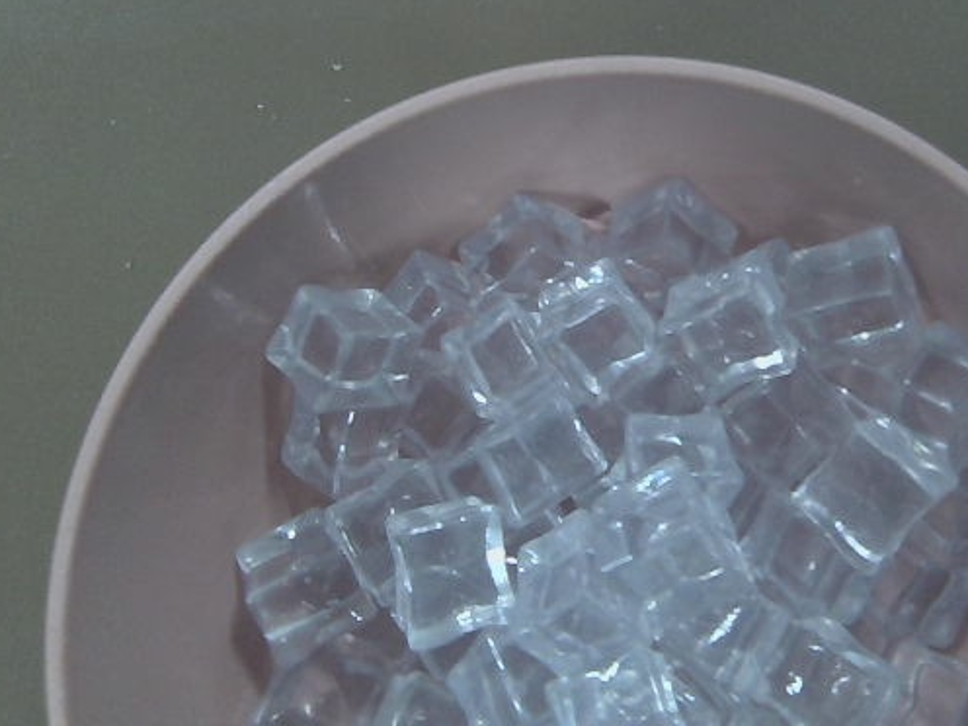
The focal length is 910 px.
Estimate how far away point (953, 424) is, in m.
0.19
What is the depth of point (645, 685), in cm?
18.6
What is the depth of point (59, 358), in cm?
25.8
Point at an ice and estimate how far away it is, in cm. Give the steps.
Position in the image: (451, 578)
Edge pixels: (437, 506), (458, 635)
Apparent size = √((458 − 437)² + (635 − 506)²) = 131 px
Physical size ≈ 2.6 cm
Depth = focal length × physical size ÷ apparent size = 910 × 2.6 ÷ 131 = 18.1 cm
